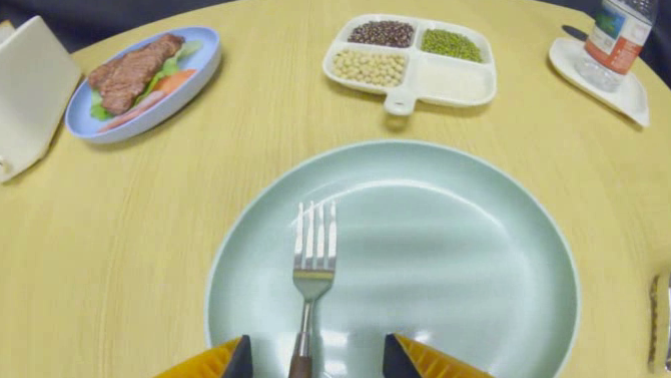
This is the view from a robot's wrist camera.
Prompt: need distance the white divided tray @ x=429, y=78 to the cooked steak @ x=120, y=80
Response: 12.4in.

